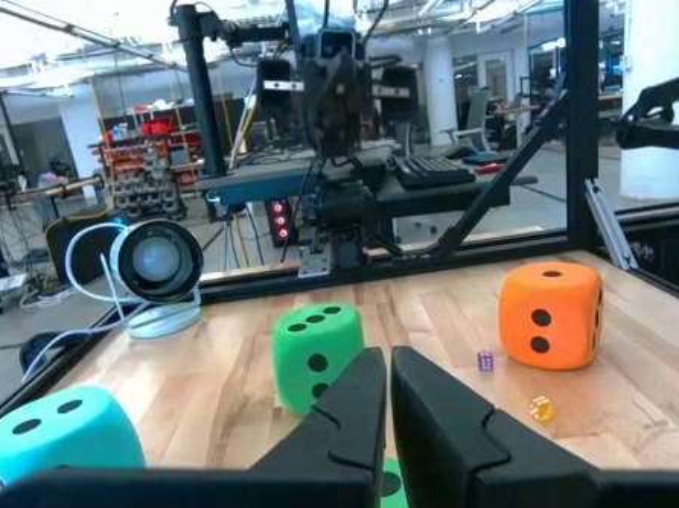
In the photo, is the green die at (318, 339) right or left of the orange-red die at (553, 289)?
Left.
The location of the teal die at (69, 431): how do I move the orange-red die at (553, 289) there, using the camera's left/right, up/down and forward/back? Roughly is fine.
Left: 14 inches / down: 4 inches / back: 4 inches.
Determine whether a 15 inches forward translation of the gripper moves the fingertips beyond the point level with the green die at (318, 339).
Yes.
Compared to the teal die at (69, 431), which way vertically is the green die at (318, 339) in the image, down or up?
Up.
